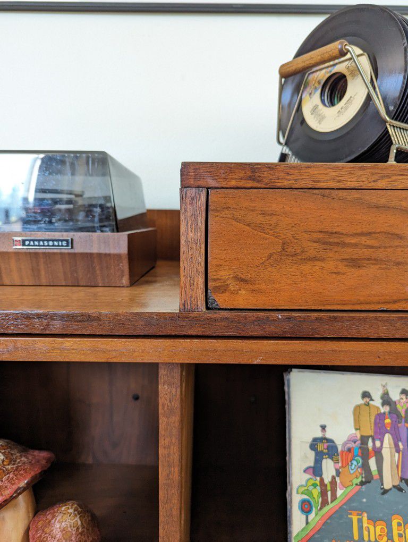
So how far away from us is the record label seen at <334, 94> in this picture (meters)? Number only. Answer: 0.552
Of point <0, 280> and point <377, 310>, is the latter farther from the camera? Answer: no
For point <109, 213> and point <43, 398>, which is farther from the camera? Answer: point <43, 398>
What distance separates the wooden handle on rack from the camera (meters)? Number only. Answer: 0.530
Find the real distance, not the image one, between the wooden handle on rack seen at <314, 58> and the record label seen at <334, 94>. Report lengths in meters. Number only. Answer: 0.044
